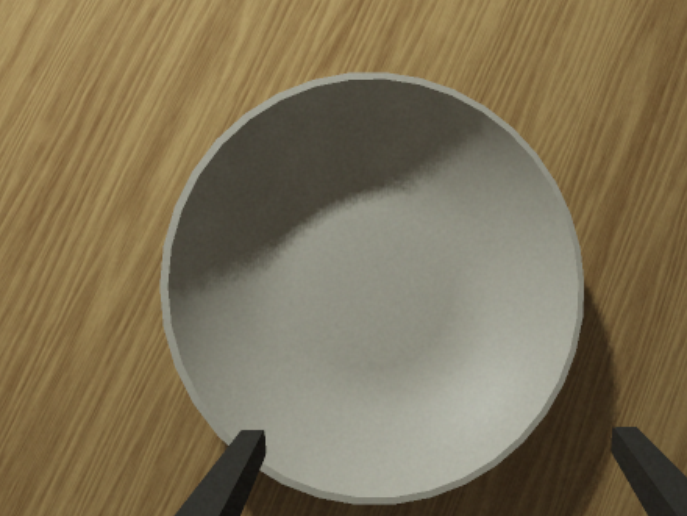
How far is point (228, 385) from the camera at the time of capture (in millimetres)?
267

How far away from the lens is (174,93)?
0.980ft

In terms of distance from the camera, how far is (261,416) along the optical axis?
26.9 cm

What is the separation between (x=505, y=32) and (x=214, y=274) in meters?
0.195

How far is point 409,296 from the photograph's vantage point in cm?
30.1

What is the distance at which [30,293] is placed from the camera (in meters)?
0.282

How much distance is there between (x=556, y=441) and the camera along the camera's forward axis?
30.9 cm

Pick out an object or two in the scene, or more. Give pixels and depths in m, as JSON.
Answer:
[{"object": "bowl", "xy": [372, 286], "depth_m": 0.299}]

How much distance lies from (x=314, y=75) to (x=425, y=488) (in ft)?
0.651

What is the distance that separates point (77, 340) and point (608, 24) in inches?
12.29

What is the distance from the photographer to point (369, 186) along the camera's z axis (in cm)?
30.3

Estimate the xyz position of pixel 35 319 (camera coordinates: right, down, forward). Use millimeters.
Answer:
(-131, 27, 281)

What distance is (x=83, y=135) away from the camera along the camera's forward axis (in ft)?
0.955

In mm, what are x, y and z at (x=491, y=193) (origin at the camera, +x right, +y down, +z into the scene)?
(72, -31, 299)
